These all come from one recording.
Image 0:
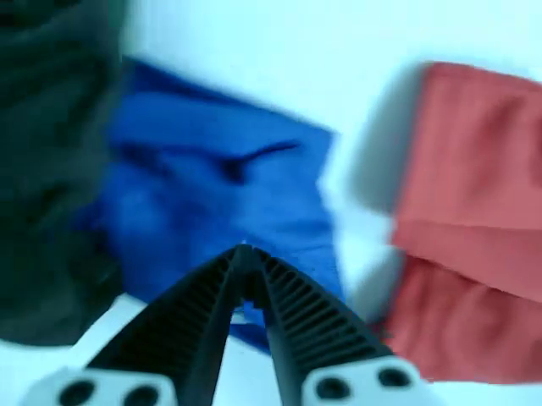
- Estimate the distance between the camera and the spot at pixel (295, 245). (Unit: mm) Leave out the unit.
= 149
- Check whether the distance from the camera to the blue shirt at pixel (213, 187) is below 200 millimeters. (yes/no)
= yes
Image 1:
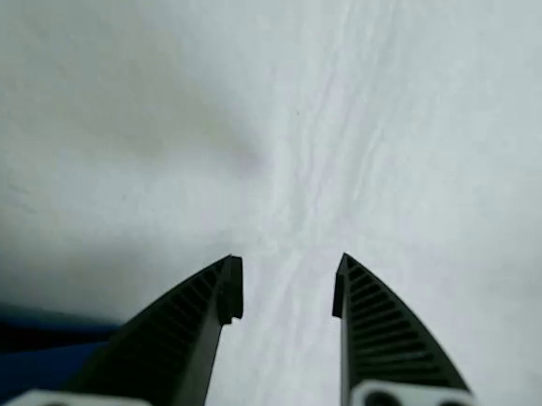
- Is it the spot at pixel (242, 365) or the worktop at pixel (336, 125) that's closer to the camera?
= worktop at pixel (336, 125)
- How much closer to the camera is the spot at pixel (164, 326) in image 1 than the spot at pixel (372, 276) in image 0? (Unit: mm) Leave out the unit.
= 83
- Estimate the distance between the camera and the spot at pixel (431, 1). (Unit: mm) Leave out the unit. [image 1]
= 137
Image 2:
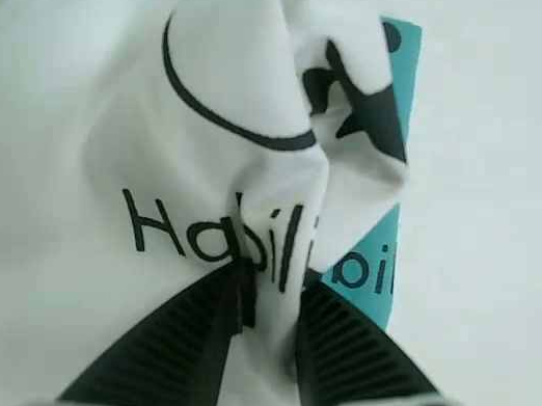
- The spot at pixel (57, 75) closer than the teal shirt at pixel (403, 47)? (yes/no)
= yes
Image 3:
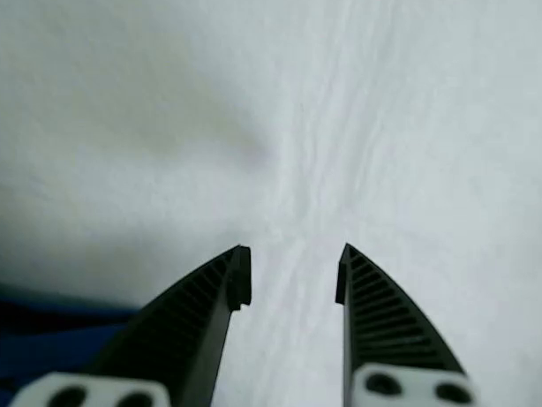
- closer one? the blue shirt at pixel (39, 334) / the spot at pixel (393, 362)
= spot at pixel (393, 362)
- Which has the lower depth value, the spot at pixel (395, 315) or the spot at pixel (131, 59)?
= spot at pixel (395, 315)
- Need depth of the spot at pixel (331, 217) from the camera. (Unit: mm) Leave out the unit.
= 165
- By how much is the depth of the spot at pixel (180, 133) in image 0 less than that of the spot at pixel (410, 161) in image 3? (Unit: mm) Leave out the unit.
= 21
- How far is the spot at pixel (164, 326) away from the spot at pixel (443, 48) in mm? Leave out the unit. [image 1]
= 123
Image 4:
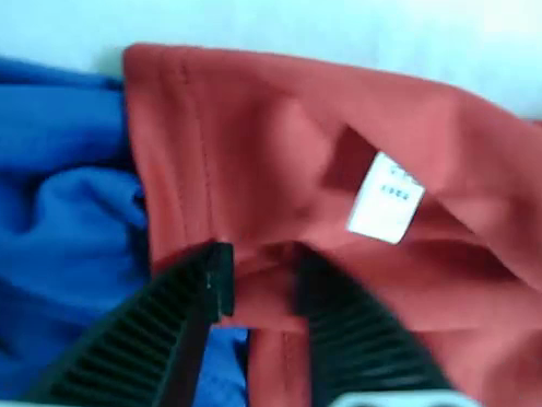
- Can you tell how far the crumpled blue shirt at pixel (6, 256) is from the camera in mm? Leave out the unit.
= 111
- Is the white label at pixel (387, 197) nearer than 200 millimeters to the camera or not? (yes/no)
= yes
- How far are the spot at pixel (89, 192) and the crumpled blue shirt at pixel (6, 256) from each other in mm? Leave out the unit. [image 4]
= 23
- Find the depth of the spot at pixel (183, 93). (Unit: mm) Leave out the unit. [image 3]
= 146
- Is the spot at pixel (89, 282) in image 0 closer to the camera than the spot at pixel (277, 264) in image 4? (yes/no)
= no
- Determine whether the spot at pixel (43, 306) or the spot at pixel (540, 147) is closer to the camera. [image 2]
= spot at pixel (43, 306)
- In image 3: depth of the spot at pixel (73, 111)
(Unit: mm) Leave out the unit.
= 149
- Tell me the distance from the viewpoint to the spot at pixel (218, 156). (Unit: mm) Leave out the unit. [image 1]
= 155
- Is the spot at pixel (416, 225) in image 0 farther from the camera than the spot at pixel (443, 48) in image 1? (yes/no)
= yes
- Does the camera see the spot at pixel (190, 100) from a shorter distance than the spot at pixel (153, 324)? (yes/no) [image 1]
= no
